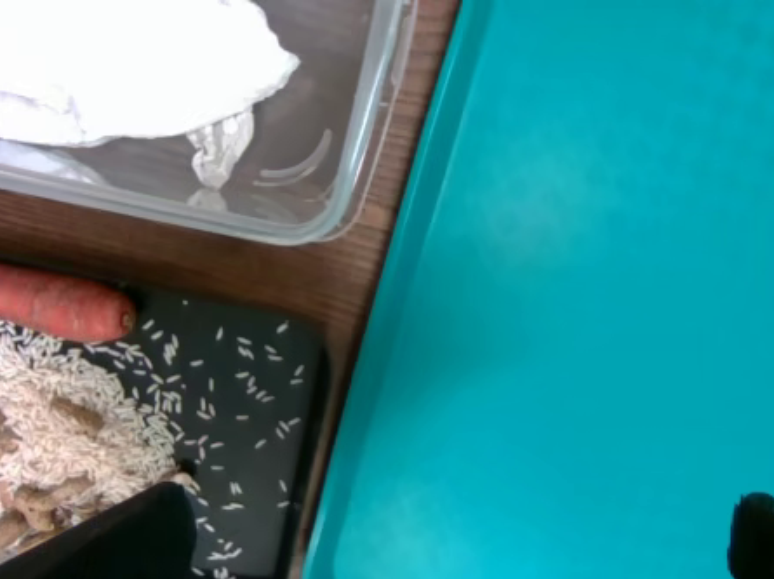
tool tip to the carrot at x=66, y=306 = 23.1 centimetres
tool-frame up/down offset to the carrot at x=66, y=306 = 3.2 centimetres down
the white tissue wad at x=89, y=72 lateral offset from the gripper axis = 14.7 centimetres to the left
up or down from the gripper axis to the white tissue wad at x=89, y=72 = up
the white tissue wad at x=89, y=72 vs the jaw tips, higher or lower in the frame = higher
